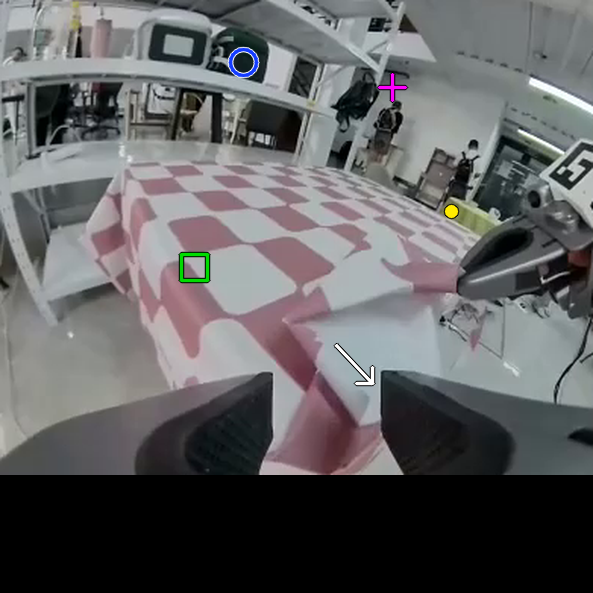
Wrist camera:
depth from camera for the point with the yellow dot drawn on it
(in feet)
5.6 feet

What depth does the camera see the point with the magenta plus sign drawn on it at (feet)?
14.3 feet

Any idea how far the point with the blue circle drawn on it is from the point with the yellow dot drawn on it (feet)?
6.1 feet

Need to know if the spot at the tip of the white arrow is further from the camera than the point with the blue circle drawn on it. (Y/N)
N

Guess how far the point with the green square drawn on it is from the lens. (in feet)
0.7 feet

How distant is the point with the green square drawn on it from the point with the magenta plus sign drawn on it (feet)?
18.8 feet

